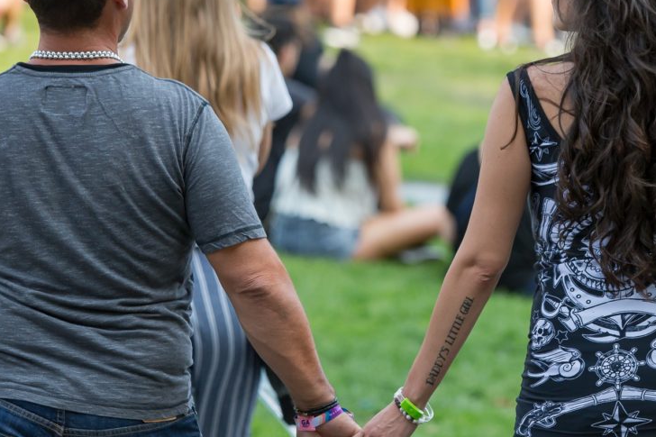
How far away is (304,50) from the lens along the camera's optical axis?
55.4 feet

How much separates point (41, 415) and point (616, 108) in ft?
4.42

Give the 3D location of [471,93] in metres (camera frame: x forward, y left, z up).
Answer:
(23.48, -1.38, 1.20)

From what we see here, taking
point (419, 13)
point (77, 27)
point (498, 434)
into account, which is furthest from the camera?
point (419, 13)

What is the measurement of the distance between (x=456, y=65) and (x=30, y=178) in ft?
71.0

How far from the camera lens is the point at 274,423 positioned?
996 cm

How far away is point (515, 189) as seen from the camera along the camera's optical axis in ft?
17.5

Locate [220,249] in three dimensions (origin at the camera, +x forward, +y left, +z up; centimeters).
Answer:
(482, 21, -6)

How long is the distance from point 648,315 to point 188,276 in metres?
0.96

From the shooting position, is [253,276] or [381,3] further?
[381,3]

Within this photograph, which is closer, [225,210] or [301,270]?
[225,210]

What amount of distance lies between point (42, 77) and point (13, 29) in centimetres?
1897

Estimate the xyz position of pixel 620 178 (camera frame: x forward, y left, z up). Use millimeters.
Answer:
(5041, -602, 82)

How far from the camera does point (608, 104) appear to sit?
16.5 ft

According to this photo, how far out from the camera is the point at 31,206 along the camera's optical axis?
4651 mm

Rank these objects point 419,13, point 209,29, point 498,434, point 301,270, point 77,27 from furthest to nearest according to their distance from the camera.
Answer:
point 419,13, point 301,270, point 498,434, point 209,29, point 77,27

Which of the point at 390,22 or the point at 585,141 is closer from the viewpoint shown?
the point at 585,141

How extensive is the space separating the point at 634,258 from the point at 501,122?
45cm

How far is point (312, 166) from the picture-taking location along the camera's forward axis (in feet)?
46.4

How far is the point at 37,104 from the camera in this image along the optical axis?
15.3ft

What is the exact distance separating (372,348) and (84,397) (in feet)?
22.2

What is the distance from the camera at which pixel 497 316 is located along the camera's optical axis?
12410 mm

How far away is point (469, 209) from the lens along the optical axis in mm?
13402
